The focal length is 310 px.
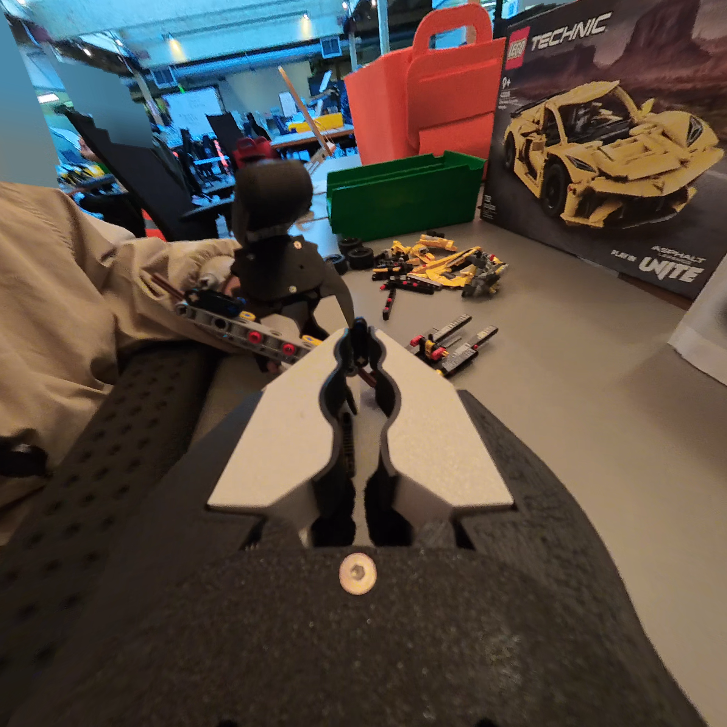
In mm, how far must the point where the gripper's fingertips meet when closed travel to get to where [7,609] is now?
247

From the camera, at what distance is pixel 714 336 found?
9.46 inches

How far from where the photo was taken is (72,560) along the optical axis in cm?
18.3

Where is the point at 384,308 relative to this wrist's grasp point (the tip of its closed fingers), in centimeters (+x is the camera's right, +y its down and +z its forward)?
(2.7, -5.5, 23.4)

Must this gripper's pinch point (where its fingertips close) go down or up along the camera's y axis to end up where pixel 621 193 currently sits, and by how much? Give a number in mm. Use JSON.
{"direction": "up", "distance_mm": 183}

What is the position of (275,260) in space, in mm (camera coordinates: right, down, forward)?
(-73, -85, 251)

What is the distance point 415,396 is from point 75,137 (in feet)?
20.36

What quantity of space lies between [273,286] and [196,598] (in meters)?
0.23

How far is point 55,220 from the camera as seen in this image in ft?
1.00

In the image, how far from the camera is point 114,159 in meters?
0.99

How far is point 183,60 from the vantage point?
4.89 metres

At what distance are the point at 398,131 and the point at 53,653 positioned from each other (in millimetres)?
900

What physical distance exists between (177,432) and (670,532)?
0.35 m

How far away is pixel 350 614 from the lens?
45 millimetres

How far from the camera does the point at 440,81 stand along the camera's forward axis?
2.069 ft

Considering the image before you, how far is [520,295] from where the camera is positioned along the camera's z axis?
1.247ft

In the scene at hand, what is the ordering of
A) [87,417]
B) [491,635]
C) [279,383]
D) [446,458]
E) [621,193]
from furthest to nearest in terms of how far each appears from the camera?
[621,193] > [87,417] > [279,383] > [446,458] > [491,635]

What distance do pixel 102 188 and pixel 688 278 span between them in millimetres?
4205

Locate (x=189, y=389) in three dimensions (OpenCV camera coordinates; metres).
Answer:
(-0.172, 0.025, 0.301)

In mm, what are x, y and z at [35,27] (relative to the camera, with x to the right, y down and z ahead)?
(-4444, -4546, 4126)

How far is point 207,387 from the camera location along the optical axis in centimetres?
32.2

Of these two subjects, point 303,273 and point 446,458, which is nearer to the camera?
point 446,458

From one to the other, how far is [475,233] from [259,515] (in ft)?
2.00

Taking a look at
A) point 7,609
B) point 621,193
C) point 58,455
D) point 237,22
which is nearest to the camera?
point 7,609

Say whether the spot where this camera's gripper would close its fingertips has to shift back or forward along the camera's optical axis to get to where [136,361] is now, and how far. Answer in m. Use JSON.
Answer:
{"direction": "forward", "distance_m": 0.193}

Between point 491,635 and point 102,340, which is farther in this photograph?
point 102,340

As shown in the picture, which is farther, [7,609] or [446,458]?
[7,609]
